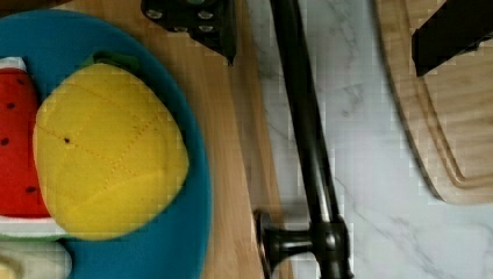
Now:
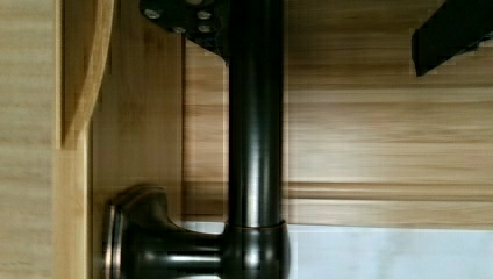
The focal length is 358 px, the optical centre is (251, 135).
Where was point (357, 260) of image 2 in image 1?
out of view
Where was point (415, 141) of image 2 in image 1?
out of view
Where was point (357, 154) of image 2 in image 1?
out of view
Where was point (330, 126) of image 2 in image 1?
out of view
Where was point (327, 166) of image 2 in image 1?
out of view
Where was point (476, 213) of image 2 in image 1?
out of view
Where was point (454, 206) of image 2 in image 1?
out of view
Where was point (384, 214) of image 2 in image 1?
out of view
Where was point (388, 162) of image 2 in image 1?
out of view
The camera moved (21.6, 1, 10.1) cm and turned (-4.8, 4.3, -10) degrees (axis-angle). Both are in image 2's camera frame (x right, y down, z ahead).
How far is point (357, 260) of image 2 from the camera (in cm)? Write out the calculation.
Match in image 1: out of view, so can't triangulate
Depth by eye ≈ 21.7 cm
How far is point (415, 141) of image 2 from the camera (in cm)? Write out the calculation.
Match in image 1: out of view, so can't triangulate
Depth by eye ≈ 20.7 cm
